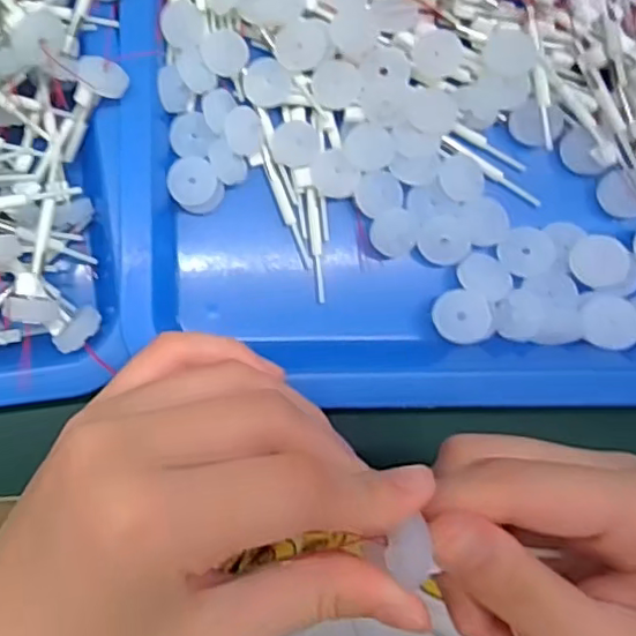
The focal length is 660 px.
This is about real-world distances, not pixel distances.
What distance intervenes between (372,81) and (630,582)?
191 mm

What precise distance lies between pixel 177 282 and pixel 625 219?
0.196 m

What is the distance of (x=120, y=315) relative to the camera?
9.79 inches

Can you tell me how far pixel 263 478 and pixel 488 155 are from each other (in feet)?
0.675

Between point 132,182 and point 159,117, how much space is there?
0.124 ft

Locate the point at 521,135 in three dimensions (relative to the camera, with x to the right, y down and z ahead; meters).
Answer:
(0.085, -0.085, 0.315)

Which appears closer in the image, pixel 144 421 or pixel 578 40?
pixel 144 421

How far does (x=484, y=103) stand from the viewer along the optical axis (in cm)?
30.3

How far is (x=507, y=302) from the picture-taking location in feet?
1.004

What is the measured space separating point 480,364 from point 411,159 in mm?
91

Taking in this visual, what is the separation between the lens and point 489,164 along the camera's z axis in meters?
0.312

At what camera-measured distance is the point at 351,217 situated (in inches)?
11.86

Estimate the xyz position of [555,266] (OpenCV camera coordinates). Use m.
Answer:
(0.093, -0.027, 0.311)

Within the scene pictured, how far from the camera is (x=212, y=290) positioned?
28.8 cm

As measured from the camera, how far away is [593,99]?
0.314 m

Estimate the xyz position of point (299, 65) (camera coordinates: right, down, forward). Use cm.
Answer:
(-0.9, -11.1, 27.8)

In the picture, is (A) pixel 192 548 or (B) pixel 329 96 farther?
(B) pixel 329 96

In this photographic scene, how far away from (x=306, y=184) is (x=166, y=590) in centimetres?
18.3

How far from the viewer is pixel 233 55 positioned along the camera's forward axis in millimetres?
277

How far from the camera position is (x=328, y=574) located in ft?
0.614
